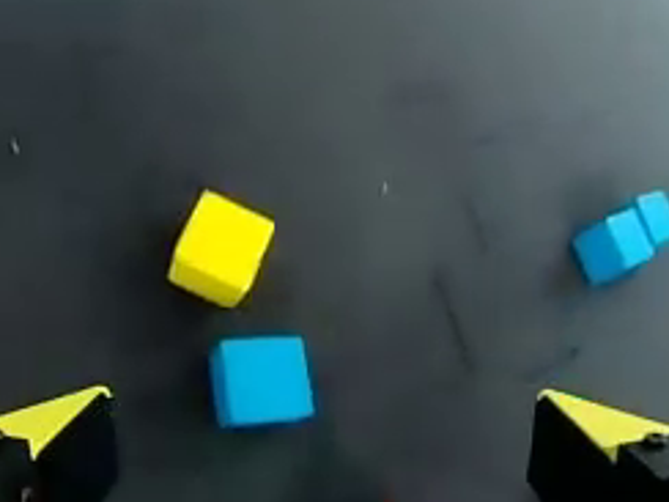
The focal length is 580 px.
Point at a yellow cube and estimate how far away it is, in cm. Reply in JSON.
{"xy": [220, 245], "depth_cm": 20.9}
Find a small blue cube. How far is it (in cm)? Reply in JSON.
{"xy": [259, 379], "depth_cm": 19.1}
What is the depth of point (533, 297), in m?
0.280
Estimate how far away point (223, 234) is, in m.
0.211
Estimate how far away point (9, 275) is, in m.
0.204
